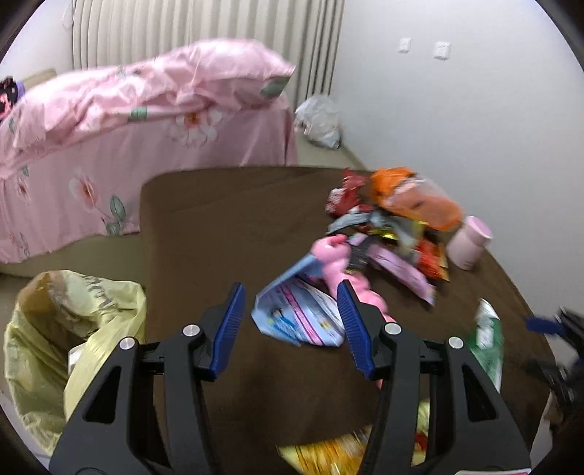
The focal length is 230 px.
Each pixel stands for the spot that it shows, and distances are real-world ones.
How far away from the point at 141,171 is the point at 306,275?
400 mm

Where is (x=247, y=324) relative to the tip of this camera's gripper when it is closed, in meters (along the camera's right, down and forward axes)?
(-0.032, 0.034, 0.028)

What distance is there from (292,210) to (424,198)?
0.157 m

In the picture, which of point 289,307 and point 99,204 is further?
point 99,204

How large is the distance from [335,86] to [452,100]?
4.463 feet

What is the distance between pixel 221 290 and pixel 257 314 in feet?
0.125

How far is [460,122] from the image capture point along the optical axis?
0.628m

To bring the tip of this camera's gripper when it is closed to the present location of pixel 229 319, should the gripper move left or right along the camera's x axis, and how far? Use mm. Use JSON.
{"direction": "left", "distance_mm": 25}

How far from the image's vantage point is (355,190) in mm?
284

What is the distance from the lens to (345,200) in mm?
270

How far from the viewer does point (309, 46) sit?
152.1cm

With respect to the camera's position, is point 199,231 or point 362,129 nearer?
point 199,231

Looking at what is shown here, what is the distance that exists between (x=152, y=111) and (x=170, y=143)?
0.249 ft

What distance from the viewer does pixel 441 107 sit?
70.7cm

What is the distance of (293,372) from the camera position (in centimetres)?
13.6

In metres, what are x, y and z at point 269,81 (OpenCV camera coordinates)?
(-0.032, -0.236, 0.291)

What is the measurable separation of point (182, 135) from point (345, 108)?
5.382 feet

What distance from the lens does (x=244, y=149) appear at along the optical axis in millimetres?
395

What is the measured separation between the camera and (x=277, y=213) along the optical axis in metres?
0.266

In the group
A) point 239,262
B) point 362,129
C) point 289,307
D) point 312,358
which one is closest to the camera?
point 312,358

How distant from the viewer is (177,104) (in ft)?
1.017

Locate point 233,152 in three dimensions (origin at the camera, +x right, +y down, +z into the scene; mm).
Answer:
(-106, -153, 394)

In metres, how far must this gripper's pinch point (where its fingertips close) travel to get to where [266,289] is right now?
0.049

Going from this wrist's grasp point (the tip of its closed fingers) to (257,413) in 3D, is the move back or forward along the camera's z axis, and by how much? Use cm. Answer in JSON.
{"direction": "back", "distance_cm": 2.1}

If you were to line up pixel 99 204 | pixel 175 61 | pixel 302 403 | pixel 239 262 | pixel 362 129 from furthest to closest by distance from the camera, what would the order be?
1. pixel 362 129
2. pixel 99 204
3. pixel 175 61
4. pixel 239 262
5. pixel 302 403

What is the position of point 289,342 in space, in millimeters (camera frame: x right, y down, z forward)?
(0, 81, 153)

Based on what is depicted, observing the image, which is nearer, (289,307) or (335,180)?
(289,307)
